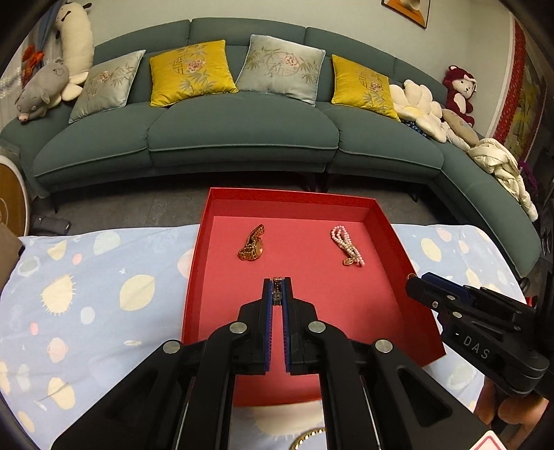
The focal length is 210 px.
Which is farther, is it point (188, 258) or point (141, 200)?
point (141, 200)

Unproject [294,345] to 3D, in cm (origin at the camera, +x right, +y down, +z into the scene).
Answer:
(0.6, 4.0, 6.8)

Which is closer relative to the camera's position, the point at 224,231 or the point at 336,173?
the point at 224,231

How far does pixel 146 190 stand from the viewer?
90.1cm

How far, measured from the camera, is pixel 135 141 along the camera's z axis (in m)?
0.579

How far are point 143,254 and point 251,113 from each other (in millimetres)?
663

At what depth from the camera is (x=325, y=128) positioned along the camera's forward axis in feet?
2.411

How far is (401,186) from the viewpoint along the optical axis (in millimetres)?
1264

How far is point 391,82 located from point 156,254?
64.93 inches

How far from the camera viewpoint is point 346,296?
0.236m

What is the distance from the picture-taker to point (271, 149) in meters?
0.701

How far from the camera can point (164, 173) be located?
72.2 cm

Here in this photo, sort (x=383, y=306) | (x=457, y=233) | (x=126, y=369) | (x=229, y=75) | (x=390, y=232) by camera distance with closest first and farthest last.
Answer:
1. (x=126, y=369)
2. (x=383, y=306)
3. (x=390, y=232)
4. (x=457, y=233)
5. (x=229, y=75)

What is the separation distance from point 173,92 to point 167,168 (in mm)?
401

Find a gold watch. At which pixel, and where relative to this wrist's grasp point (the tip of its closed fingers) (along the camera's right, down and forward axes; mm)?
(252, 243), offset (-31, -22, 127)

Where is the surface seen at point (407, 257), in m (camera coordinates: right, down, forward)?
(0.156, 0.030, 0.225)

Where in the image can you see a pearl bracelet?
[347,245]

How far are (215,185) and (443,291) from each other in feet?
3.261

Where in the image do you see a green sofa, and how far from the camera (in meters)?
[242, 131], 0.656 meters

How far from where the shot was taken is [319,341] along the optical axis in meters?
0.068

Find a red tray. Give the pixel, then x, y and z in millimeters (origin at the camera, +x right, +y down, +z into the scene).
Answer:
(194, 277), at (-77, 41, 184)
